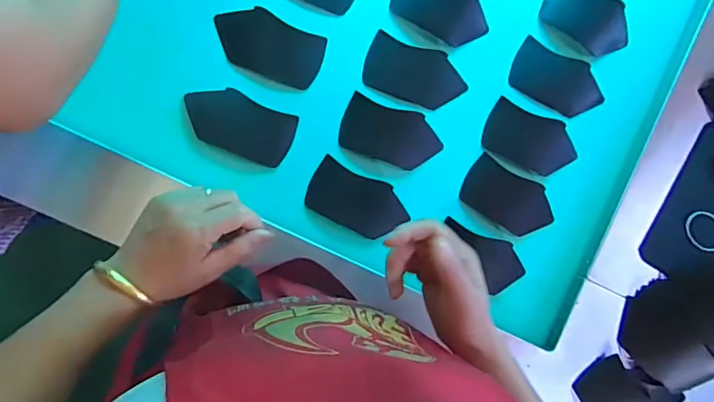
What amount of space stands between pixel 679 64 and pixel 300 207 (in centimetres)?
53.3

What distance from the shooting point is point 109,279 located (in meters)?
0.363

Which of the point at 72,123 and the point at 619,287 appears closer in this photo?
the point at 72,123

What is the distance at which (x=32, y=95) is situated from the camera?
1.133 feet

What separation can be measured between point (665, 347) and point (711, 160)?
0.255m

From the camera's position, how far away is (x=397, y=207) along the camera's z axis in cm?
59.2

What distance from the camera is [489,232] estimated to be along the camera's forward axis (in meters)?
0.613

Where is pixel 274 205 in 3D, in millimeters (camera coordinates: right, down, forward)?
(-100, 6, 576)

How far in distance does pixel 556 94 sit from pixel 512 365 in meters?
0.372

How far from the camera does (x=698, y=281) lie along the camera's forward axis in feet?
2.052

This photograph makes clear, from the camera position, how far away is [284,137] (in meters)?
0.579

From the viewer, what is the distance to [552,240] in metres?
0.638

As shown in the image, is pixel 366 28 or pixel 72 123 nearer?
pixel 72 123

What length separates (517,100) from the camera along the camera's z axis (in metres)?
0.612

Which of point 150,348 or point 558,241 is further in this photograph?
point 558,241

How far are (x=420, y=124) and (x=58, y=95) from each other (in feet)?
1.256

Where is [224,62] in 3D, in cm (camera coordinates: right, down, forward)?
(-16.0, -16.7, 57.5)

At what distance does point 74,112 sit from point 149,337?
0.252 m

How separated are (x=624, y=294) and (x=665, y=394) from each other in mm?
143

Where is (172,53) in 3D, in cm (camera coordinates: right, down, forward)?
(-21.8, -17.4, 56.1)

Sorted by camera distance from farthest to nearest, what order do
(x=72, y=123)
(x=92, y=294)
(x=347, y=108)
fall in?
1. (x=347, y=108)
2. (x=72, y=123)
3. (x=92, y=294)

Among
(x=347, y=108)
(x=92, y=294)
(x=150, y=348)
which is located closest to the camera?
(x=92, y=294)

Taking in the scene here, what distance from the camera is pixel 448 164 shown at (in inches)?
23.97
